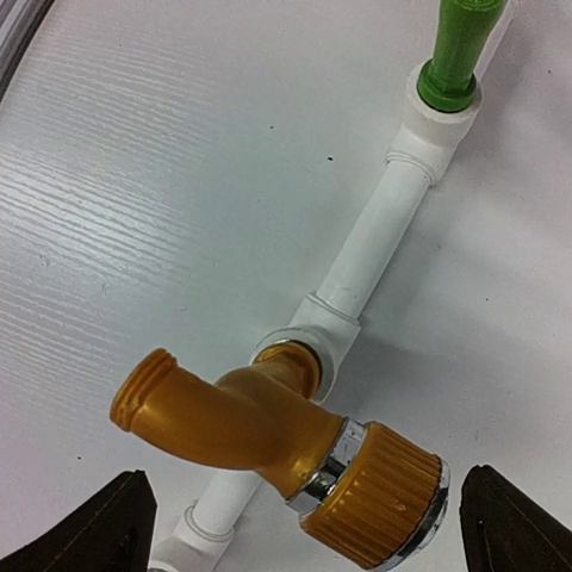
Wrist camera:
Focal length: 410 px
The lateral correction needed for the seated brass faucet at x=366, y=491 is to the right.
